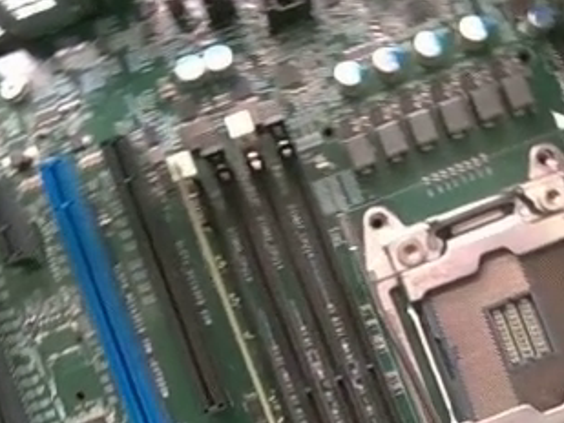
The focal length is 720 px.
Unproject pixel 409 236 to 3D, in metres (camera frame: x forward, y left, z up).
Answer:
(0.217, -0.039, -0.008)

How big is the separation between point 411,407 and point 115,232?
0.353ft

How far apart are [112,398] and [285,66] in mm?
118

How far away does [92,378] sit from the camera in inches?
8.86

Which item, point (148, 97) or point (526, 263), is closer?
point (526, 263)

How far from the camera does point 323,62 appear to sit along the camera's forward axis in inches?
9.23

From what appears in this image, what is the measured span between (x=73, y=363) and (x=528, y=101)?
0.163 metres

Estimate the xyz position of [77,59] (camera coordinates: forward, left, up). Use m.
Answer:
(0.242, 0.065, 0.048)

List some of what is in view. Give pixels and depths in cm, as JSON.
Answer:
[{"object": "socket", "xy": [526, 330], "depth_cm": 21.3}]

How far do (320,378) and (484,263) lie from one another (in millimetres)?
62

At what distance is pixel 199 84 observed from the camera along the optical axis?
23.5 centimetres

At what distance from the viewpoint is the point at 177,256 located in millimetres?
227

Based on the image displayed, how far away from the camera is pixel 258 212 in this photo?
22.6 centimetres

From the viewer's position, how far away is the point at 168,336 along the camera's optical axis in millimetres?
225

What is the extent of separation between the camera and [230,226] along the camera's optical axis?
0.226 metres

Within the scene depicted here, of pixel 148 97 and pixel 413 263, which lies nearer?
pixel 413 263

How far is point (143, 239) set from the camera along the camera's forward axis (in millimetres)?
221
